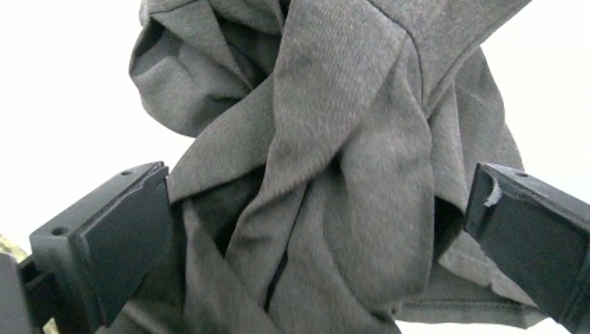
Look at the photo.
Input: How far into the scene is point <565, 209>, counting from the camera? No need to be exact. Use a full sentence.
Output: In camera coordinates, point <565, 209> has a depth of 0.06 m.
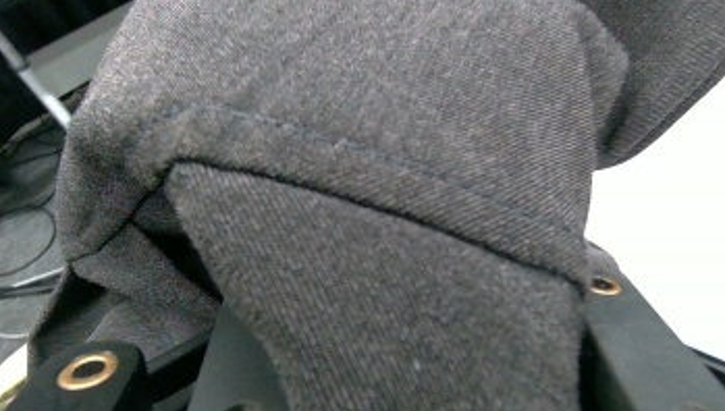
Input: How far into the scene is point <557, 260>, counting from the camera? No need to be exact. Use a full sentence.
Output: In camera coordinates, point <557, 260> has a depth of 0.06 m.
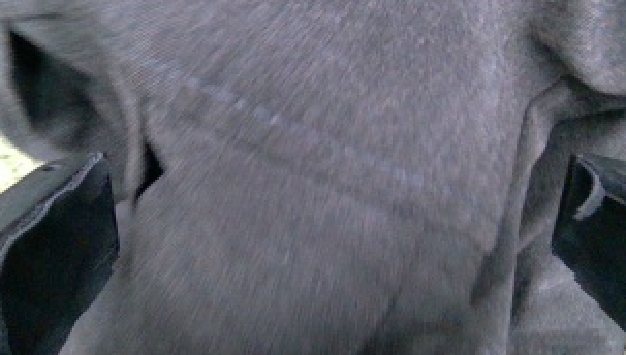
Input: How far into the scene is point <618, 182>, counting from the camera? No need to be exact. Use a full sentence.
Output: In camera coordinates, point <618, 182> has a depth of 0.08 m.
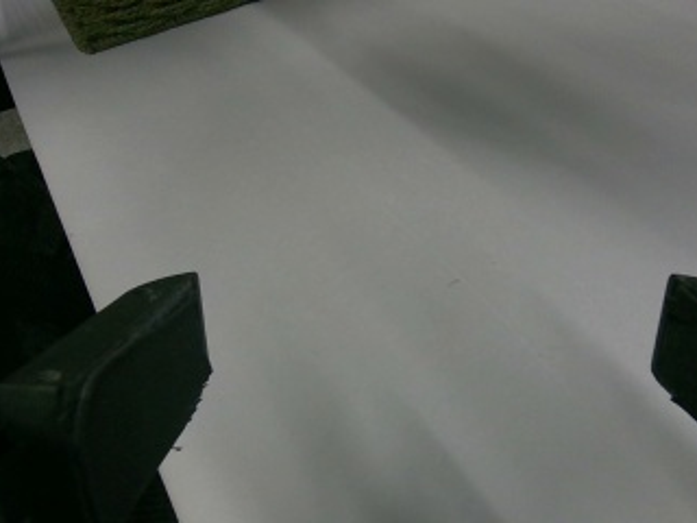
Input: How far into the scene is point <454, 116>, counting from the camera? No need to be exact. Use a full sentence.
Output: In camera coordinates, point <454, 116> has a depth of 0.25 m.
